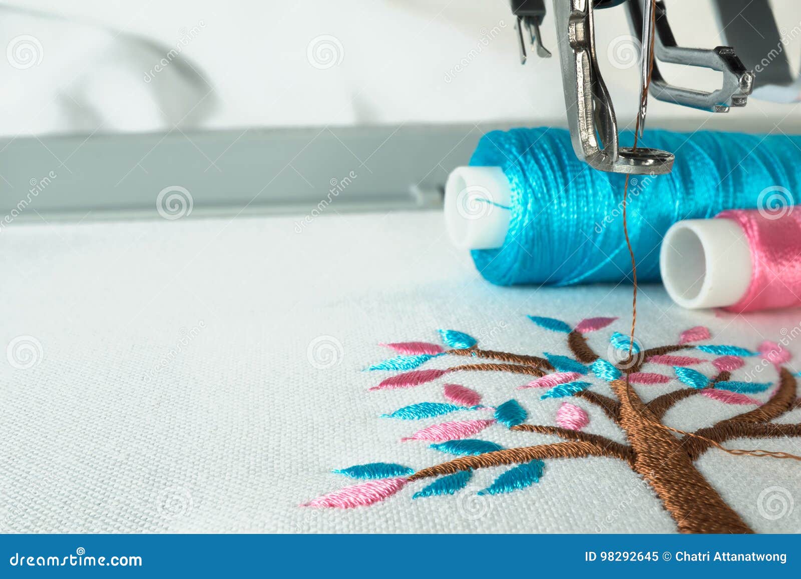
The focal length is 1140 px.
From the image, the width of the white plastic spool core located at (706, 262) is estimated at 0.018 m.
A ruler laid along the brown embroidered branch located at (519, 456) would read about 0.030 m.
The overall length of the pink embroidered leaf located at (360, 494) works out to 0.014 m.
